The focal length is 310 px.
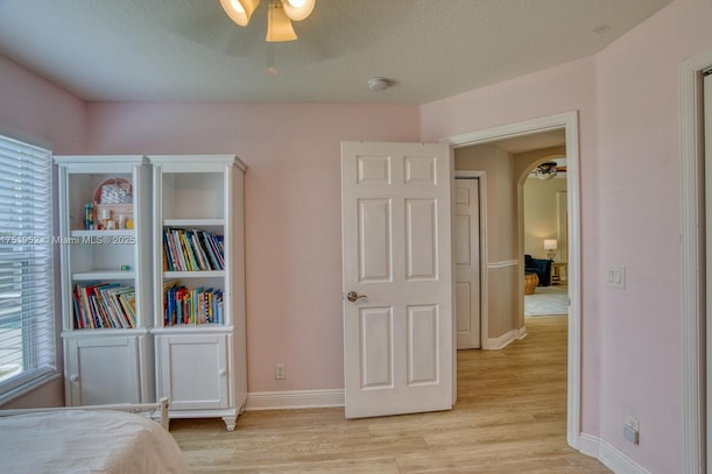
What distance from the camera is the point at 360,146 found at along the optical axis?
2.35 metres

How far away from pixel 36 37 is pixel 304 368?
2.65m

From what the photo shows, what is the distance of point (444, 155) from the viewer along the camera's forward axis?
2.43 m

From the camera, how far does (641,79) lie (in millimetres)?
1631

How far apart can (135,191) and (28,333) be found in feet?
3.67

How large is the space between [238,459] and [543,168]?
22.0 ft

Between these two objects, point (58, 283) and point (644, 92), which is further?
point (58, 283)

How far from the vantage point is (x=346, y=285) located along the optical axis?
234 centimetres

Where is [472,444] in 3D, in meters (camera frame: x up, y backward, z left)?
(-1.36, -2.03, -0.77)

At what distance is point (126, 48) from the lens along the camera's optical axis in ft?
5.96

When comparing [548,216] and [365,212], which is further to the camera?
[548,216]

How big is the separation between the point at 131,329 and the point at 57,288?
0.61 m

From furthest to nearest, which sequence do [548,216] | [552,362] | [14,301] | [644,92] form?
[548,216], [552,362], [14,301], [644,92]

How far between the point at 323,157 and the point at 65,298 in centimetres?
207

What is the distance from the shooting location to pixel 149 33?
1.68 meters

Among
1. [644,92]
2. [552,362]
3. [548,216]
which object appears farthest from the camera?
[548,216]

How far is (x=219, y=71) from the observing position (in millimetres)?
2083

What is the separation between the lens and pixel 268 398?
8.29 ft

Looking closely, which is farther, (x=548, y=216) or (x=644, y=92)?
(x=548, y=216)

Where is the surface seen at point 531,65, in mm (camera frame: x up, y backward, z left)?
(1100, -2017, -1134)

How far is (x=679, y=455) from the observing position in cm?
146

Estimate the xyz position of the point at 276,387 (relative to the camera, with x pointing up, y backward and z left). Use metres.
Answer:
(-1.23, -2.54, 0.64)

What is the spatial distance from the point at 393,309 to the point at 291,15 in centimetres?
189
